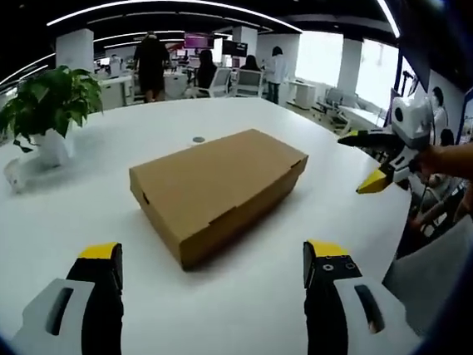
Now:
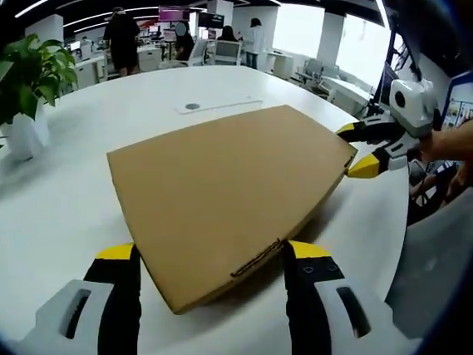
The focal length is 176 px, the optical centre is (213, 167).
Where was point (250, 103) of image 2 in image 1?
hidden
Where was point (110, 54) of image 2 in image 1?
[137, 76]
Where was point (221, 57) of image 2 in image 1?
[243, 87]
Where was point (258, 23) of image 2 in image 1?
[280, 52]
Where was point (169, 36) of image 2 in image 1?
[194, 62]
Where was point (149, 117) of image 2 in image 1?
[164, 145]
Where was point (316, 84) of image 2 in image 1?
[336, 114]
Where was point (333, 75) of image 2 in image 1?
[352, 103]
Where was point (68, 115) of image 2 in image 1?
[94, 134]
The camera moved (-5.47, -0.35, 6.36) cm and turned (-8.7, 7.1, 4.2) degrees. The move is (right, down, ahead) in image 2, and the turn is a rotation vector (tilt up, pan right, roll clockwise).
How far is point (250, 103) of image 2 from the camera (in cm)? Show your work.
Match in image 1: hidden, so can't triangulate
Estimated depth ≈ 51.5 cm
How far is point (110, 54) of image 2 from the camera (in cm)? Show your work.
Match in image 1: (137, 76)
Lens distortion: too large to triangulate
Estimated depth ≈ 192.1 cm
